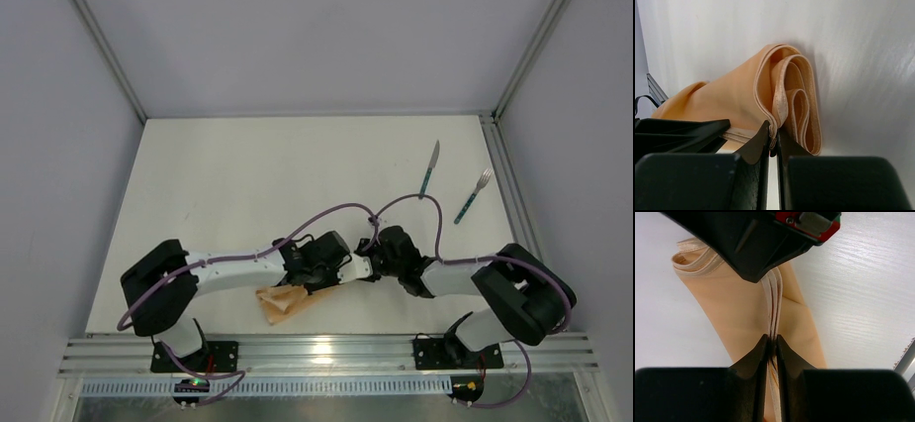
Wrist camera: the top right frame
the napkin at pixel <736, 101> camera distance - 7 inches.
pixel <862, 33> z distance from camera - 4 inches.
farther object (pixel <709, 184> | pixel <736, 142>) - Pixel <736, 142>.
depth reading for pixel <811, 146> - 5 inches.
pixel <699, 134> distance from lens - 6 inches.
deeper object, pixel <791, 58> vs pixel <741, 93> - Pixel <741, 93>.
